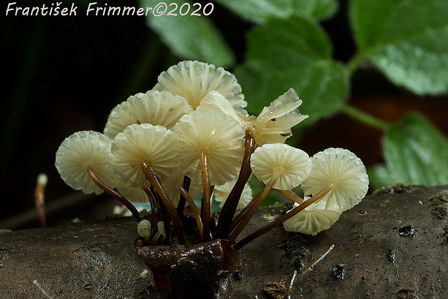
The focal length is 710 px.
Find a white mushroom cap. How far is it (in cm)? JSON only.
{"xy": [200, 82], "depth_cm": 9.7}
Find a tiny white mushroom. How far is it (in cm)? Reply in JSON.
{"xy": [273, 175], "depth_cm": 9.0}
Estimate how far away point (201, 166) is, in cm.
8.8
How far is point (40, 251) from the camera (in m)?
0.092
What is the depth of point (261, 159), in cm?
8.8
